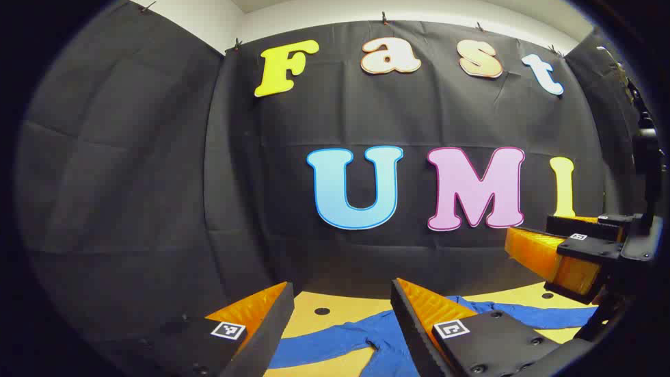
Report the depth difference of pixel (337,31) with respect to pixel (489,167).
Roughly 8.4 inches farther from the camera.
What is the distance between the camera and pixel (398,74)?
The camera is 34.2 inches from pixel (398,74).
What's the z-distance of pixel (211,176) from the camera?
Around 34.5 inches.
